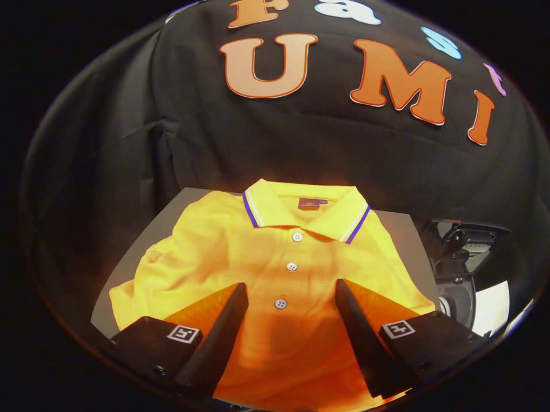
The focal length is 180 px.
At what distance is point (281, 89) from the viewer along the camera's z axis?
49.4cm

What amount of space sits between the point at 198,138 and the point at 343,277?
0.75 m

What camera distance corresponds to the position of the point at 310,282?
0.469 ft

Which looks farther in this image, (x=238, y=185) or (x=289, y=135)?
(x=238, y=185)

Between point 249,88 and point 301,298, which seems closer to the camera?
point 301,298

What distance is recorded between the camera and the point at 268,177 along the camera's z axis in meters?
0.73

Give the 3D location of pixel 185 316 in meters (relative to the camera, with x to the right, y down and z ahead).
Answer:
(-0.055, 0.074, 0.080)

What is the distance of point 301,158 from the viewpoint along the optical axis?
2.144 feet

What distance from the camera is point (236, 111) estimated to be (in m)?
0.57

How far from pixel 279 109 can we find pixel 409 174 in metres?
0.57

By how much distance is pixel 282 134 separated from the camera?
60.9cm

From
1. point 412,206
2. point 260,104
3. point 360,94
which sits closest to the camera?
point 360,94

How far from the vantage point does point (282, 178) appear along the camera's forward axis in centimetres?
72.5

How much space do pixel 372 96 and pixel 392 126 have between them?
141 millimetres

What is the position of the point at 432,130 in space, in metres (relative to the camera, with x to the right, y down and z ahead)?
(0.583, -0.340, 0.439)

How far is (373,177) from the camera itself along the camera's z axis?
63.0 centimetres

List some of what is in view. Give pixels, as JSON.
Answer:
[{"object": "yellow polo shirt", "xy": [240, 251]}, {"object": "washing machine", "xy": [460, 269]}, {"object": "grey board", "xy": [405, 229]}]

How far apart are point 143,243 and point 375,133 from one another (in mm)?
729
